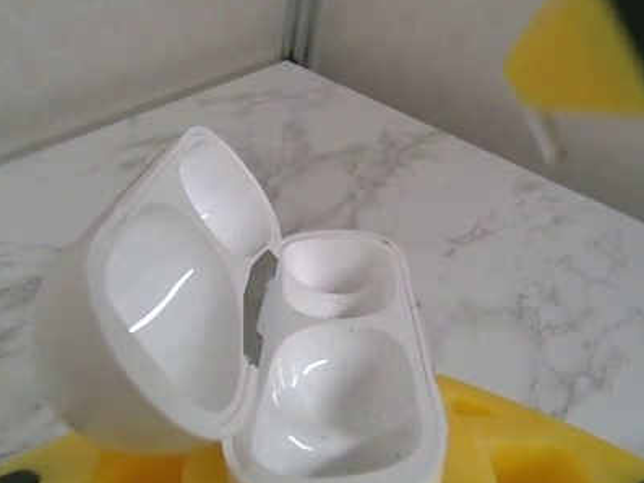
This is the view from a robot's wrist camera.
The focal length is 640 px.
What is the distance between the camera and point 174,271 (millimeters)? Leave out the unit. 71
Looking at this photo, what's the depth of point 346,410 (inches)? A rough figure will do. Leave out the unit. 3
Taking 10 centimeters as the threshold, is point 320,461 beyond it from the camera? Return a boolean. false
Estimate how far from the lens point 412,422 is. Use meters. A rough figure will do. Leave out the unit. 0.06
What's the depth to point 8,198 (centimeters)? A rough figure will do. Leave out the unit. 51
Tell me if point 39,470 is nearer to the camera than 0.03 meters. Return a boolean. false
